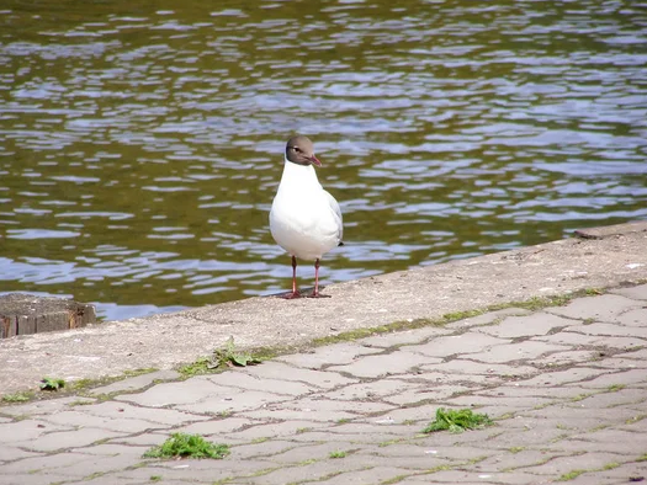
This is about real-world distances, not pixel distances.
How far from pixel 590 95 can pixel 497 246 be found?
11.1m

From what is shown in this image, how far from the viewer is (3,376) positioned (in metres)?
11.6

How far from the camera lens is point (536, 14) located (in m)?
43.5

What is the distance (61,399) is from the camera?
36.5ft

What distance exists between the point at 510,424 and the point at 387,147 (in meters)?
18.7

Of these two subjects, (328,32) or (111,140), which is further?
(328,32)

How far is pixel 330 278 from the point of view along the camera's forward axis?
21.0 m

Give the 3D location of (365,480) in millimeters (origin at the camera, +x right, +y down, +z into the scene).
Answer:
(153, 872, 8924)

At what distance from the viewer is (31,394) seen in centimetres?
1123

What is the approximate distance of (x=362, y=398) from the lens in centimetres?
1101

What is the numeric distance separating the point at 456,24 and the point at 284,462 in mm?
32759

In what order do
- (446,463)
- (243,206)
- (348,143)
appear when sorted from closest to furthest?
(446,463)
(243,206)
(348,143)

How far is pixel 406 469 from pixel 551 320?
4.08 m

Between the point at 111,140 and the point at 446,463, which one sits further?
the point at 111,140

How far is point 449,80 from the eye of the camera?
34.9 meters

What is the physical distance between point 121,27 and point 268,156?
1478cm

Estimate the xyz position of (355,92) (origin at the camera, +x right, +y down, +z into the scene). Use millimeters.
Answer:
(443, -2072, 33784)

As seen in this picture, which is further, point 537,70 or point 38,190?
point 537,70

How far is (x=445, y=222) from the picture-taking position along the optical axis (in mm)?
23540

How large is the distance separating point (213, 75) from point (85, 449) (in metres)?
26.3

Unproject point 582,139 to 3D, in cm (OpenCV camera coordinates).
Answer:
(307, -122, 2902)

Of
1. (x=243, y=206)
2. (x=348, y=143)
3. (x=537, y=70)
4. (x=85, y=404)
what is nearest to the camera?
(x=85, y=404)

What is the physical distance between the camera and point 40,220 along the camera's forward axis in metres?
23.9
